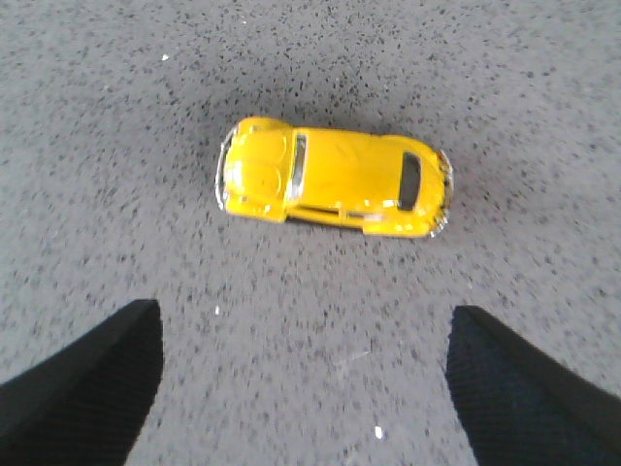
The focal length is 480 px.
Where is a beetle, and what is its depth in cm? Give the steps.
Location: (335, 181)
Endpoints: (328, 224), (341, 130)
Size in the image = sqrt((341 - 328)^2 + (224 - 130)^2) = 95 px
Actual size: about 4.3 cm
Depth = focal length * actual size / size in the image = 480 * 4.3 / 95 = 21.7 cm
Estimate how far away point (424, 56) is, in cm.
24.8
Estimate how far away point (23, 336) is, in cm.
24.0
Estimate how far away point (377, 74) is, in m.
0.25
